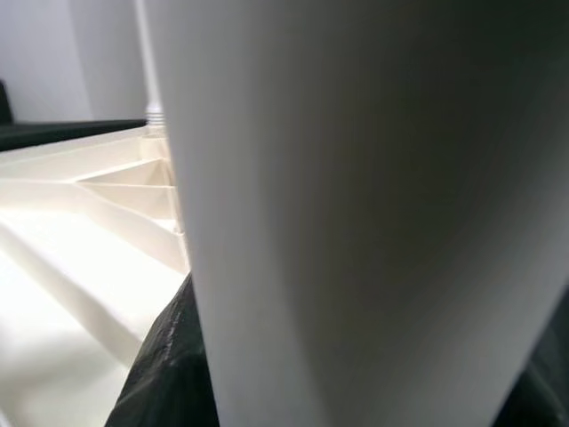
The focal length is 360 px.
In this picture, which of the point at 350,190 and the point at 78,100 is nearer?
the point at 350,190

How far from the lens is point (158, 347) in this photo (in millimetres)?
62

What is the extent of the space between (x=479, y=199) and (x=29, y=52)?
3.435 feet

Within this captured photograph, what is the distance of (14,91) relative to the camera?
86.3 cm

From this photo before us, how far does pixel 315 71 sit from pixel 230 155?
1.6 centimetres

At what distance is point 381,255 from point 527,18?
0.03 metres

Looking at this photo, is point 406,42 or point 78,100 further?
point 78,100

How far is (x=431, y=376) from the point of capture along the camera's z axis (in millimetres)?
56

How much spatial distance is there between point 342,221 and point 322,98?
16 mm

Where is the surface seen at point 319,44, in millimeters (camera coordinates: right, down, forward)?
(4, -19, 41)

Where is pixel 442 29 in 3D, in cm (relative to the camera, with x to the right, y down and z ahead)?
(1.7, -2.0, 3.9)

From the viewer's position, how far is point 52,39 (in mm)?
796

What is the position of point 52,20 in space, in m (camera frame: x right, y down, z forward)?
(-0.505, -0.413, 0.782)

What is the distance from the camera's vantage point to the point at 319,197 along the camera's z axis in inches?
1.87

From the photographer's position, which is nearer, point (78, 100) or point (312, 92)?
point (312, 92)

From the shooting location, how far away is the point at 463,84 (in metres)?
0.04

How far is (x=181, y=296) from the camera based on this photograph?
71 millimetres

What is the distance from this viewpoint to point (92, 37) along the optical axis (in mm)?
796

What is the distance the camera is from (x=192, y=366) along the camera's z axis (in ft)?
0.20
